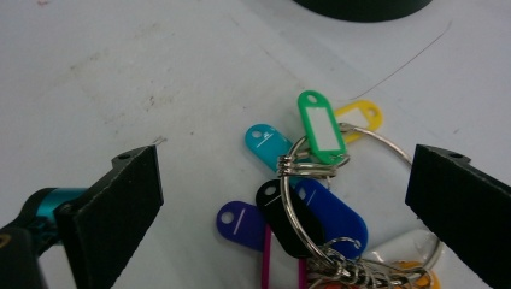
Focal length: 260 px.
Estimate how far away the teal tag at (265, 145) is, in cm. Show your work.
Actual size: about 1.9 cm
Edges: (257, 155), (278, 132)
Size in the image = sqrt((278 - 257)^2 + (155 - 132)^2) = 31 px
Depth = focal length * actual size / size in the image = 260 * 1.9 / 31 = 15.9 cm
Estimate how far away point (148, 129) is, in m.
0.172
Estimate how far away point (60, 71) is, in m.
0.196
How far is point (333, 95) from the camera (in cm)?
17.9
